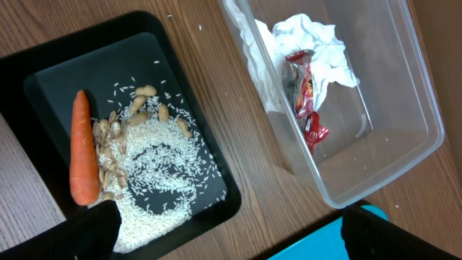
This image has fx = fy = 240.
Prompt: Is the tool tip left of the carrot at pixel (84, 178)? Answer in JSON.
Response: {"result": false}

Prompt: Need the left-right offset of the black tray at pixel (40, 127) wrt the fingertips. Measure in cm. Round it. Answer in JSON. Use signs: + is right.
Response: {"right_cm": -23}

Prompt: how far ahead along the gripper direction is the black tray at pixel (40, 127)
Measure in cm. Round it. Answer in JSON.
Response: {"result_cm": 18}

